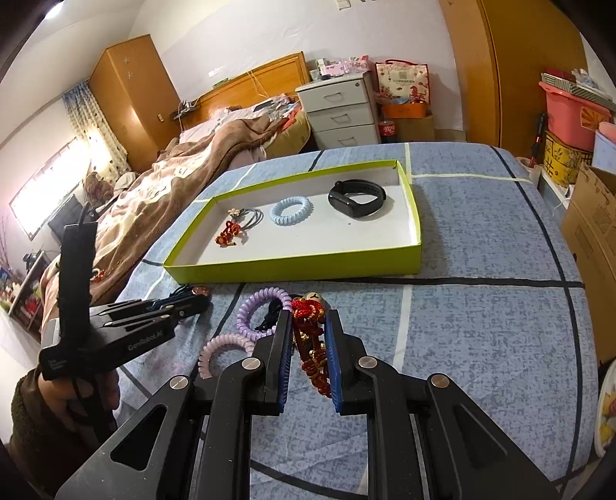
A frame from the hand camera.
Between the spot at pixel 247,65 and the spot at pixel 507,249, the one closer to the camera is the spot at pixel 507,249.
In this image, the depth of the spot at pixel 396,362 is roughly five inches.
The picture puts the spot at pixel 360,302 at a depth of seven inches.
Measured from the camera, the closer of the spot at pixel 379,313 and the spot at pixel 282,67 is the spot at pixel 379,313.
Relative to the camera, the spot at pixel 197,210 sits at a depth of sixteen inches.
